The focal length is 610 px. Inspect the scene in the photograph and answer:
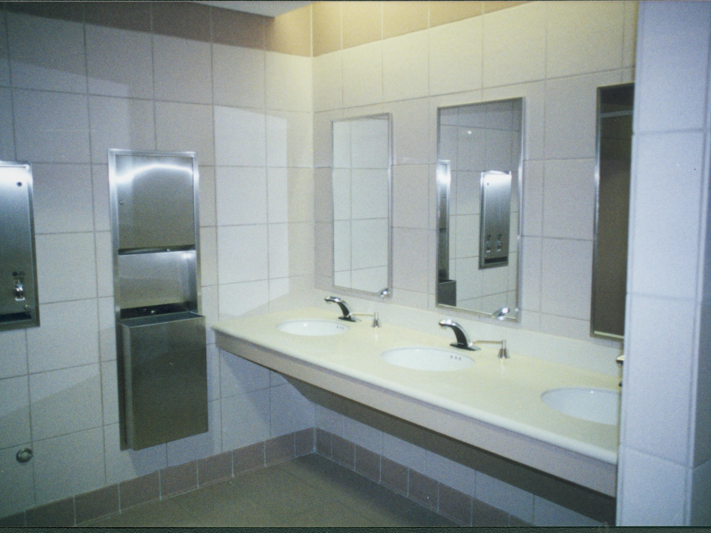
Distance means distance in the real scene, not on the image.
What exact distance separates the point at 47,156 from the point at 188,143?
72 cm

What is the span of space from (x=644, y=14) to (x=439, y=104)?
5.18ft

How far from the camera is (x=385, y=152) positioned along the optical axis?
334 centimetres

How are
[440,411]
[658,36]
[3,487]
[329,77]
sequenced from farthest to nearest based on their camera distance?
[329,77], [3,487], [440,411], [658,36]

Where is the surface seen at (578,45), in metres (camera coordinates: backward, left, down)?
(-2.45, -0.89, -0.88)

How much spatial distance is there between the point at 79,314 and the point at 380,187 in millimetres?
1696

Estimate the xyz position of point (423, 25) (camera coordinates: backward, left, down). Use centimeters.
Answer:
(-307, -34, -121)

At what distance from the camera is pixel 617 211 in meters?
2.41

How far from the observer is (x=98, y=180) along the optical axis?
3040 millimetres

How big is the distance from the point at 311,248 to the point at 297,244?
0.11 meters

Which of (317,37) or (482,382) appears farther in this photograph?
(317,37)

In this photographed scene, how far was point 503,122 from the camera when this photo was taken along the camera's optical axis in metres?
2.73

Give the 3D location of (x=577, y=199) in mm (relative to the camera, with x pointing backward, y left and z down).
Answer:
(-2514, -909, -275)

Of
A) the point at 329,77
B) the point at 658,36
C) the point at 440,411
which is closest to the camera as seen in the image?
the point at 658,36

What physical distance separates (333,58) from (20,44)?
5.41 ft

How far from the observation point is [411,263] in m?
3.28

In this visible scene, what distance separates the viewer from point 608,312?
2.46 m

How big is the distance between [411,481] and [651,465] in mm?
1945

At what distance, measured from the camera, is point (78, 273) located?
9.90 ft

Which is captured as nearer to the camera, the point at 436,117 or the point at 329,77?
the point at 436,117

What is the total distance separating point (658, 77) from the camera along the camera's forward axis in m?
1.48

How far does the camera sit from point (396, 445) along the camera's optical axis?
3398 mm

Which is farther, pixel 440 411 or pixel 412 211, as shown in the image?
pixel 412 211
